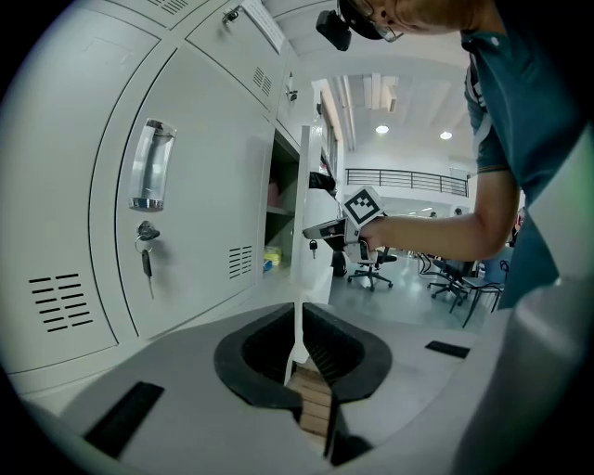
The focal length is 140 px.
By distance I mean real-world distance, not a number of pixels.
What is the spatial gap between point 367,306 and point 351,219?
1.71 meters

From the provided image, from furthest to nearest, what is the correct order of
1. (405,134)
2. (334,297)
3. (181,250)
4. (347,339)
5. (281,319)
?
(405,134), (334,297), (181,250), (281,319), (347,339)

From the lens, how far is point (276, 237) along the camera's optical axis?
0.68 meters

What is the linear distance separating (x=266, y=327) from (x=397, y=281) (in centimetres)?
278.9

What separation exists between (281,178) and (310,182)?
0.454ft

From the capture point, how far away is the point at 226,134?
0.670 feet

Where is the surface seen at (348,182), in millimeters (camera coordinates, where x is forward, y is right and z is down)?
(5911, 2344, -2436)

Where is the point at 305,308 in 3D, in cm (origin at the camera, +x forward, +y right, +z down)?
(9.6, 0.7, 5.3)

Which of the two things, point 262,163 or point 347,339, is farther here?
point 262,163

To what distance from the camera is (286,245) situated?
666 millimetres

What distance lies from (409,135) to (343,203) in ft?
23.26

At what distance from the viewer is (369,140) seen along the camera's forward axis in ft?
16.54

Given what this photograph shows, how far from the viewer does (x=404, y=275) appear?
2331 millimetres

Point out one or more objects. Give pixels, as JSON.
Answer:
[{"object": "key", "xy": [145, 252]}]

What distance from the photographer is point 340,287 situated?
77.99 inches

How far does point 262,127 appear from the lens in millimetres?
285

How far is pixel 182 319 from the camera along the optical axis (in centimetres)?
16.2

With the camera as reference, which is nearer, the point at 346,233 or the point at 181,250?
the point at 181,250
